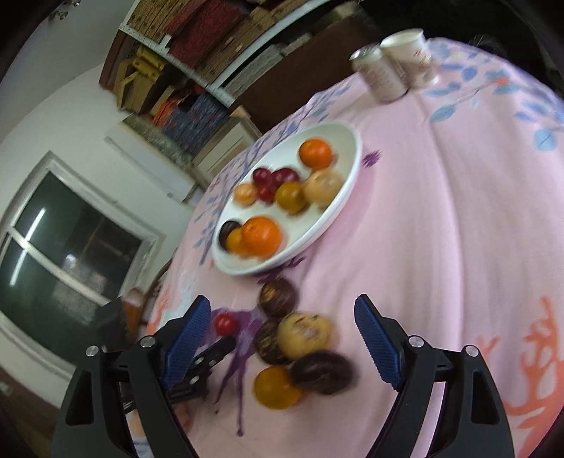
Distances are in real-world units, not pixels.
The estimated distance from point (x=360, y=120) to point (x=217, y=139) is 1169 millimetres.
The estimated distance from point (x=284, y=170) to point (x=247, y=91) is 1039 millimetres.
The estimated distance from point (x=226, y=362) to point (x=224, y=320) is 52 millimetres.
Of the two, point (x=247, y=91) and point (x=284, y=170), the one nearest the camera is point (x=284, y=170).
From where the picture was taken, point (x=226, y=362) is about 217 millimetres away.
Between point (x=360, y=120) and point (x=224, y=320), the one lying at greater depth is point (x=360, y=120).
